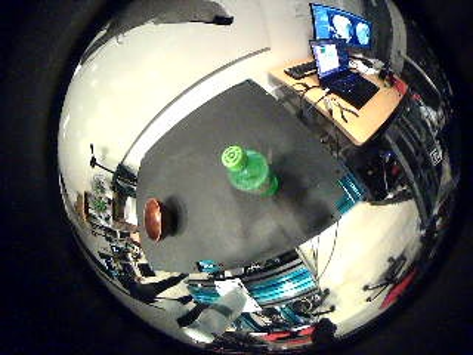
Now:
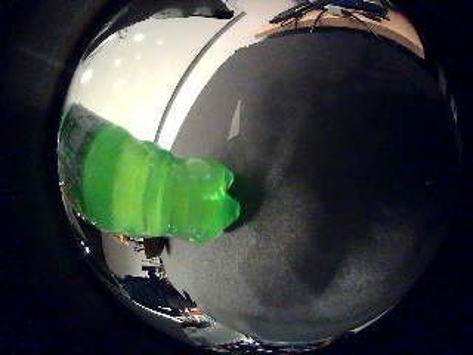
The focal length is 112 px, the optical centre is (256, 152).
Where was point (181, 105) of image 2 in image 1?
[186, 104]
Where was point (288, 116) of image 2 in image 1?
[290, 164]
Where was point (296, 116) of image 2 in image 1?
[292, 164]
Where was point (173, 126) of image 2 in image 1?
[171, 119]
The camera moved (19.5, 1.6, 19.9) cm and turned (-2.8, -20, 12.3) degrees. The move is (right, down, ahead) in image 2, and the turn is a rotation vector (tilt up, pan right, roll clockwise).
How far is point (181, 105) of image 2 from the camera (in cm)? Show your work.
Match in image 1: (186, 104)
Lens distortion: too large to triangulate
Estimated depth ≈ 62.6 cm
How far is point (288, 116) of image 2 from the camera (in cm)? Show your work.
Match in image 1: (290, 164)
Lens distortion: small
With the camera's turn undone = (290, 164) rotated by (2.8, 20, -12.3) degrees = (341, 147)
Shift in x = 341 - 288 = 53 px
Pixels from centre = 341 - 256 = 85 px
Depth = (focal length · move right - pixels from centre · move ahead) / shift = (112 · 19.5 - 85 · 19.9) / 53 = (2184 - 1691.5) / 53 = 492.5 / 53 = 9.3 cm
